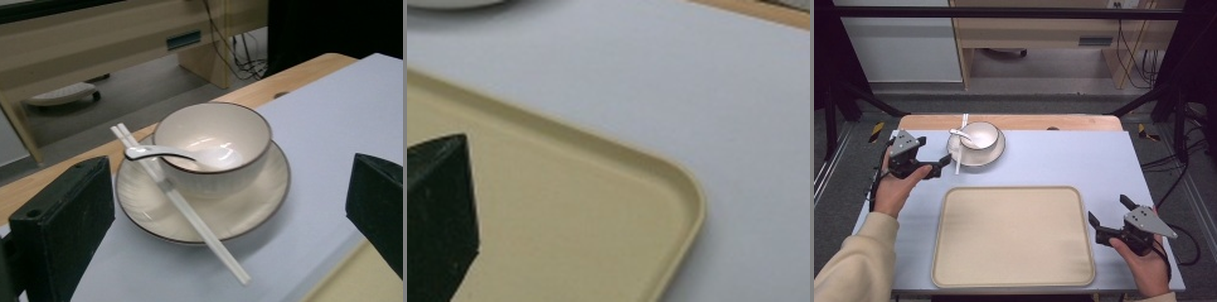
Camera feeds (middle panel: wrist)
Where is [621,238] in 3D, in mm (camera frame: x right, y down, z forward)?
(6, 37, 226)

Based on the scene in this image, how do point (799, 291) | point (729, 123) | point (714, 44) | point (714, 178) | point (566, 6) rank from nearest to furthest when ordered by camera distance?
point (799, 291)
point (714, 178)
point (729, 123)
point (714, 44)
point (566, 6)

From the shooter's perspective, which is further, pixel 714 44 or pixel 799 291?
pixel 714 44

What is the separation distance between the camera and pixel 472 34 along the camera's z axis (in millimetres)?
388

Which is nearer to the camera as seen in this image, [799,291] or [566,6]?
[799,291]

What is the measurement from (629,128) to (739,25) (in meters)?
0.173

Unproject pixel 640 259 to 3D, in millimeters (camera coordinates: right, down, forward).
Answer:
(14, 45, 217)

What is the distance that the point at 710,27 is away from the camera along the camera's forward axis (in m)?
0.405

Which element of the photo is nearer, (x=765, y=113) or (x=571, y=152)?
(x=571, y=152)

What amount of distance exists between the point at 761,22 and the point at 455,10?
246 mm

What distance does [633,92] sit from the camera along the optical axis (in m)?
0.327

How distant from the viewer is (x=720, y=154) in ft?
0.904

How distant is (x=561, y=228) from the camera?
23.2 cm

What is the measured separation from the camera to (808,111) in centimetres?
31.0

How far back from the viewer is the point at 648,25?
40.6 cm

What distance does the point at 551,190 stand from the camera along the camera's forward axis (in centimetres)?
25.1

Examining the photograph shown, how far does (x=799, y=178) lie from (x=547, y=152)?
0.130 m

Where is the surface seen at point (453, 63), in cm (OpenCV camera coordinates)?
(-10.0, -5.8, 35.2)

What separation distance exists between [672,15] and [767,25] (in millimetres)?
79

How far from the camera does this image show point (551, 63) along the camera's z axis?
354mm

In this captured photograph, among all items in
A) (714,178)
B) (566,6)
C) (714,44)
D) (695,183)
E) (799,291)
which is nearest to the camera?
(799,291)

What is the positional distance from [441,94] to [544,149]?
3.02 inches

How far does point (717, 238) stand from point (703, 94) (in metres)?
0.122
